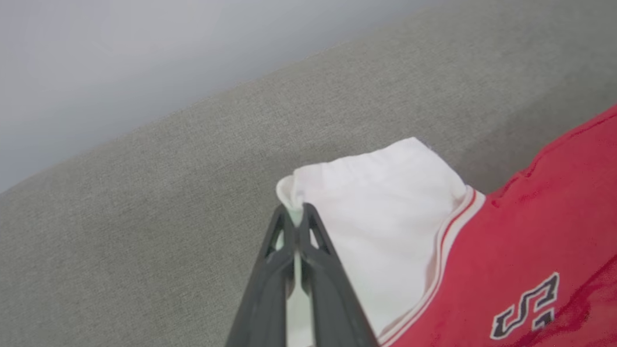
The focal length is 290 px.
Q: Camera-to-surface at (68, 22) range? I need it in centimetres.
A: Somewhere near 27.7 centimetres.
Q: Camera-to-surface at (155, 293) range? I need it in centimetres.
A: Somewhere near 23.0 centimetres.
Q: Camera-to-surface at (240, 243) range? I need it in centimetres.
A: Somewhere near 24.8 centimetres.
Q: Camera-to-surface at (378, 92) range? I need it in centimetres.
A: Somewhere near 31.9 centimetres.
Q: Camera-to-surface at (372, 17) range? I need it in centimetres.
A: Somewhere near 46.0 centimetres.
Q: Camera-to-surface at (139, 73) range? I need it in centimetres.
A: Somewhere near 37.2 centimetres.
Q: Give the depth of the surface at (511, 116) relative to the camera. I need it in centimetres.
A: I'd say 30.8 centimetres.
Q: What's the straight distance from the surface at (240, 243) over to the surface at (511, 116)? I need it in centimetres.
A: It comes to 31.0 centimetres.
